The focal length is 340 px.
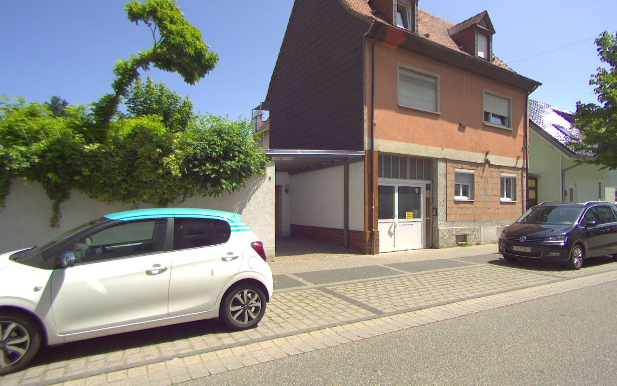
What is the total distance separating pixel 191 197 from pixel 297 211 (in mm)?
6593

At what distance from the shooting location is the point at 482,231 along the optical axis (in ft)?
46.3

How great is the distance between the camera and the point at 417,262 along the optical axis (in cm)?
902

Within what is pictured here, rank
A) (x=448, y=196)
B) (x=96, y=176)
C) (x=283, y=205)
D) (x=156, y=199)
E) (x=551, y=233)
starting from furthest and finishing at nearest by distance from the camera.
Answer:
(x=283, y=205) > (x=448, y=196) > (x=551, y=233) > (x=156, y=199) > (x=96, y=176)

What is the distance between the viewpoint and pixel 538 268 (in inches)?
326

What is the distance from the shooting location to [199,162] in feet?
25.4

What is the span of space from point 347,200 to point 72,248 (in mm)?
8881

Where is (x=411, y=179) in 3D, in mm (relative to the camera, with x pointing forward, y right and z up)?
(12320, 3749, 459)

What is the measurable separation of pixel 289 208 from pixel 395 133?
223 inches

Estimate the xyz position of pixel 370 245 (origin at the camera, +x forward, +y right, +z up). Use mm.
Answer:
(10758, 1972, -1621)

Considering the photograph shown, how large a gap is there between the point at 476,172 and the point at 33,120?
1461cm

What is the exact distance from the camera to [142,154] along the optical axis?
7196mm

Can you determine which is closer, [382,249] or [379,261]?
[379,261]

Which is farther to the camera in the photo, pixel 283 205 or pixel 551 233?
pixel 283 205

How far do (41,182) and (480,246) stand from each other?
12962mm

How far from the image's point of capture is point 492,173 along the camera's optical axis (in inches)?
576

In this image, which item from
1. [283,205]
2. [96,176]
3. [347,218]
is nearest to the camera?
[96,176]

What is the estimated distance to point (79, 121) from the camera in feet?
23.9

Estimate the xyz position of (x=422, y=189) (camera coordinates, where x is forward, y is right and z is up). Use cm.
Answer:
(1273, 429, 13)

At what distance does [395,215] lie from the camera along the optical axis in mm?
11900

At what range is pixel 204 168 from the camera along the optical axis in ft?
24.6

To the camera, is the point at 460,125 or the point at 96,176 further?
the point at 460,125

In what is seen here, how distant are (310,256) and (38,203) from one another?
621cm
